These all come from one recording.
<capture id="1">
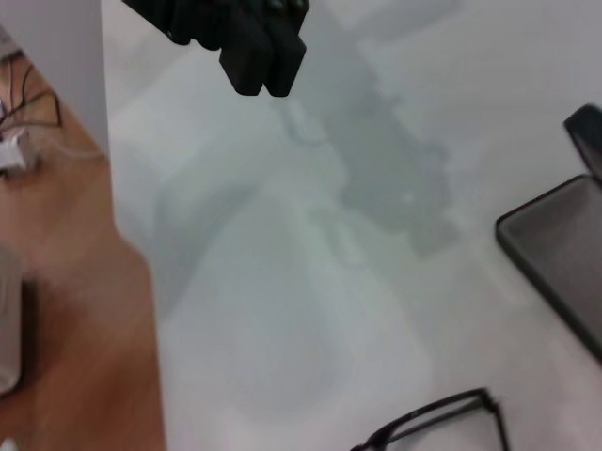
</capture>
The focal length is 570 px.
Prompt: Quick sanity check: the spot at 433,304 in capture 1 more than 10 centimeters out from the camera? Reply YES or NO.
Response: YES

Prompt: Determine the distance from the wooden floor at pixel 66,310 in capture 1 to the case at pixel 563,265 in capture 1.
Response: ~117.8 centimeters

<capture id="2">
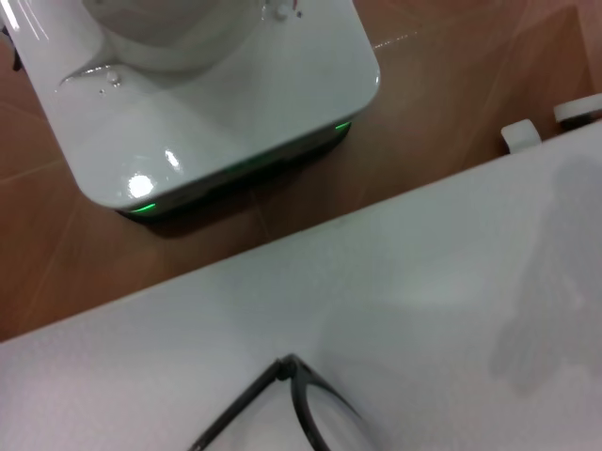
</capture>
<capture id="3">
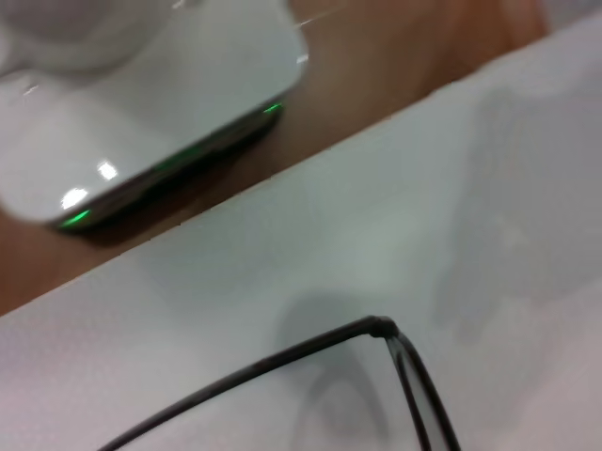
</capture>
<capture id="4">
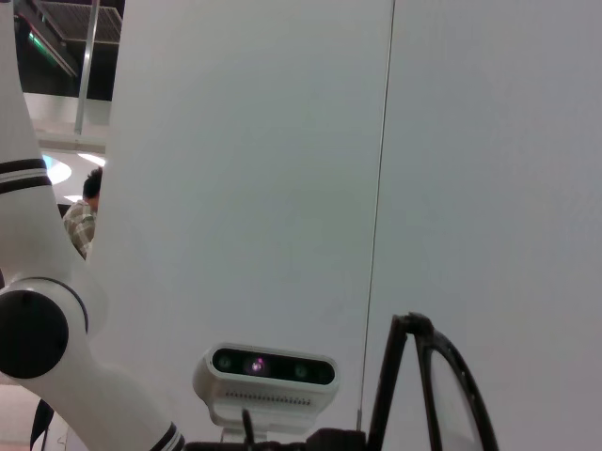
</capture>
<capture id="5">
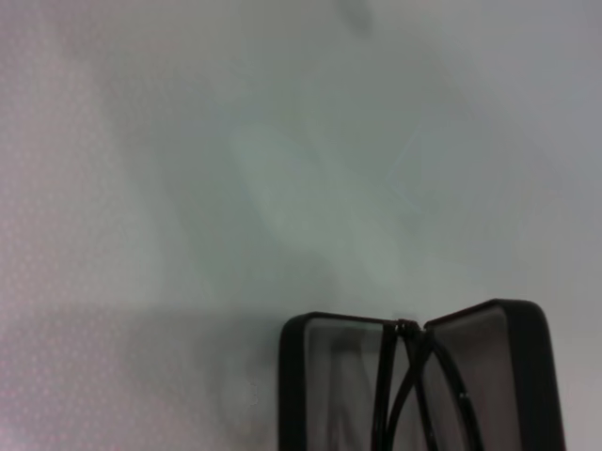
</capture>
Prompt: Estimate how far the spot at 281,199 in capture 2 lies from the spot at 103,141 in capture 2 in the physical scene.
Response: ~26.0 centimeters

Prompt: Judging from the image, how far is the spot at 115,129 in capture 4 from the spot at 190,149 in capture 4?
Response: ~11.2 centimeters

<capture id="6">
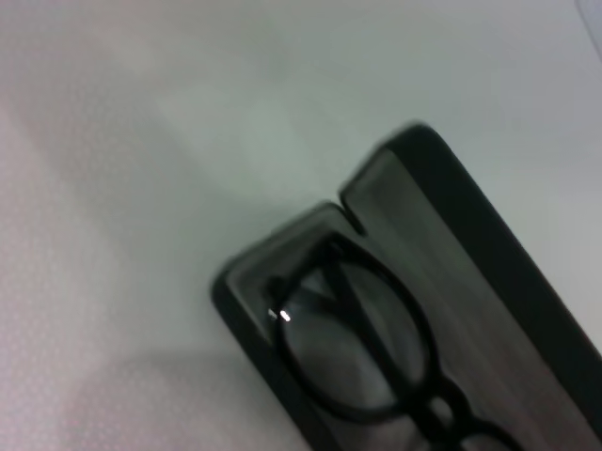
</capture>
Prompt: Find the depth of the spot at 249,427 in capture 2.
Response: ~20.4 centimeters

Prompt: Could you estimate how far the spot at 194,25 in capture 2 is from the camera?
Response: ~53.3 centimeters

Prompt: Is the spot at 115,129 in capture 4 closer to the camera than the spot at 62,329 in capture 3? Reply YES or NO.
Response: NO

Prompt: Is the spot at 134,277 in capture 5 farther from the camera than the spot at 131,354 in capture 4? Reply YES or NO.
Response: NO

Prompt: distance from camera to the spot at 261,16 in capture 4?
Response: ~78.4 centimeters

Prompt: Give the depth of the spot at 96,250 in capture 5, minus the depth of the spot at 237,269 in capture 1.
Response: -19.3 centimeters

